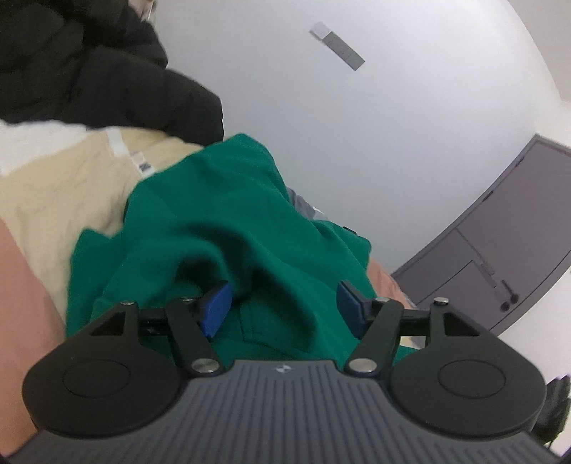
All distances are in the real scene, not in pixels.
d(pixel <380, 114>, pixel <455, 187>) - 0.69 metres
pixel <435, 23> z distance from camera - 1.10 metres
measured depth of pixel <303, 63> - 1.34 metres
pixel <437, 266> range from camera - 1.42 metres
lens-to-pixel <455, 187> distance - 1.48 metres
